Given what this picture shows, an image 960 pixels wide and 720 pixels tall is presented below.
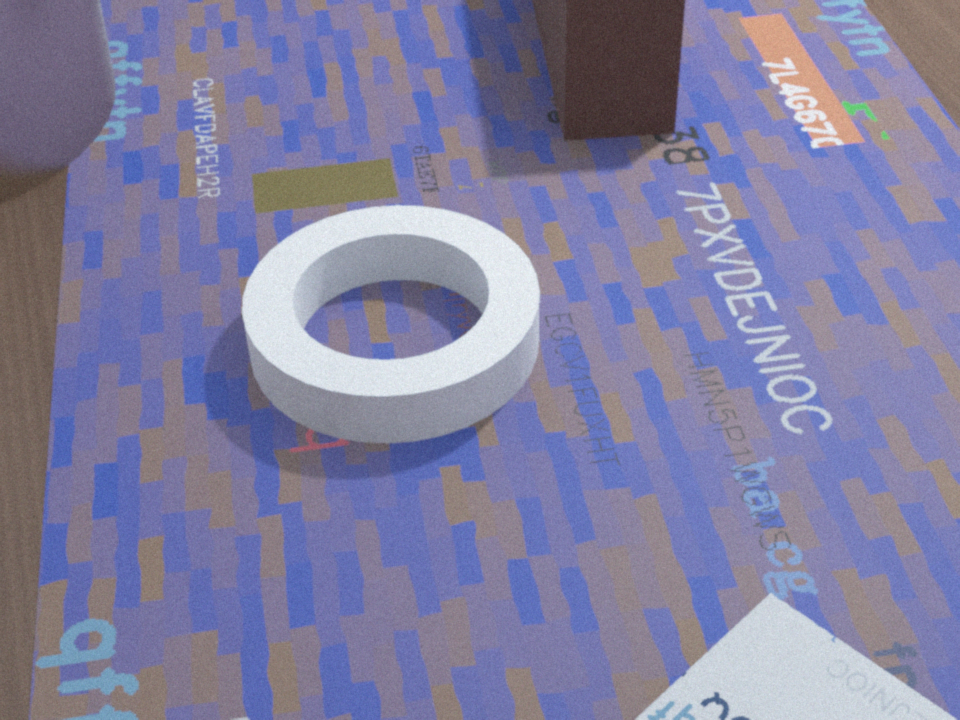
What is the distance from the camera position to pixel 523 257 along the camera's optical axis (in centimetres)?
57.5

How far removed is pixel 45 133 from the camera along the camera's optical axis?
65.2 centimetres

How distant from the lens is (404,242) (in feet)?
1.941

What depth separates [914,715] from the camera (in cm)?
41.0

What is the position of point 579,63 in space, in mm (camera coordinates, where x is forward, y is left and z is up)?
(651, -45, 133)

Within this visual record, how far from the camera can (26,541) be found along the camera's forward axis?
50.4 centimetres

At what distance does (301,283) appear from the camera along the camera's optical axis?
22.54 inches

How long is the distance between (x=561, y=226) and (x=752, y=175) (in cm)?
9.4

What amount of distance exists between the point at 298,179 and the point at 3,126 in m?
0.129

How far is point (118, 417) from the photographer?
548 millimetres

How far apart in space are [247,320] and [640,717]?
225 mm

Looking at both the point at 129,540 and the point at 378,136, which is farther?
the point at 378,136

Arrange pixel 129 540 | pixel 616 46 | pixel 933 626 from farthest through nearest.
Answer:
pixel 616 46 > pixel 129 540 > pixel 933 626

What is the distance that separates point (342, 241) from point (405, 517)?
0.434 ft

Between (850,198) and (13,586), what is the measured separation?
0.383 metres

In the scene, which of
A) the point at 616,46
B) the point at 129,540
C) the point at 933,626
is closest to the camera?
the point at 933,626

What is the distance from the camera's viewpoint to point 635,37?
2.115 ft

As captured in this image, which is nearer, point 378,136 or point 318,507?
point 318,507

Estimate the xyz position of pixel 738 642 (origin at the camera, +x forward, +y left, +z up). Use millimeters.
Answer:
(430, -76, -83)

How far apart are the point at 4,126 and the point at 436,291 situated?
205 mm

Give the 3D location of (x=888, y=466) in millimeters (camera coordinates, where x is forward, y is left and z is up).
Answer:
(520, -146, -38)

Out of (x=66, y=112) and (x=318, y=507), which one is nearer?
(x=318, y=507)

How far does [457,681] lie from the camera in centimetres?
45.7
